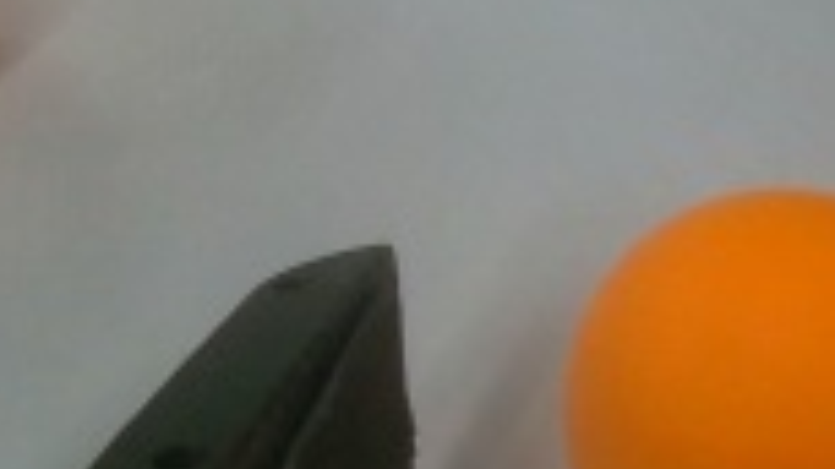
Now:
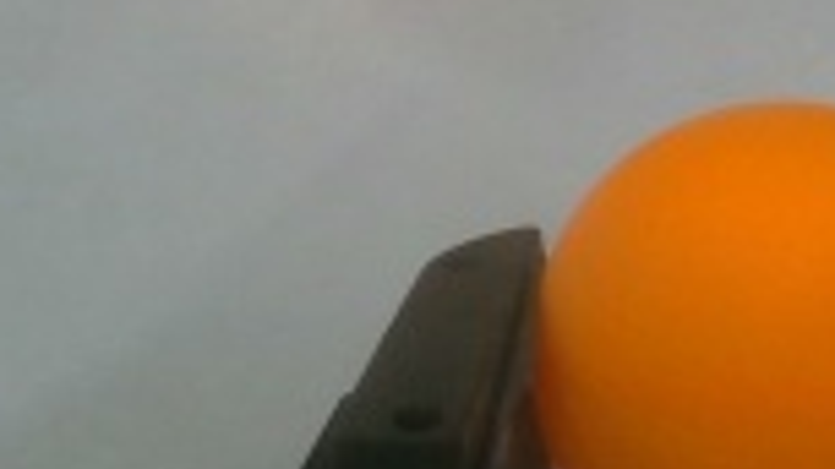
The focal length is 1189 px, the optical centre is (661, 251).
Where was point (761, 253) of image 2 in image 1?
moved
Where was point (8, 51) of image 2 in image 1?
out of view
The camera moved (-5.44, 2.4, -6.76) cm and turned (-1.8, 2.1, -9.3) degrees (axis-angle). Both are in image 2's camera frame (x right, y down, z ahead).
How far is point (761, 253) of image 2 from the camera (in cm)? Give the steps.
Same point in image 1: it moved, so can't triangulate
Estimated depth: about 7.1 cm
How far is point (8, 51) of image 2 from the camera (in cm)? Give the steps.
Same point in image 1: out of view, so can't triangulate
Estimated depth: about 16.8 cm
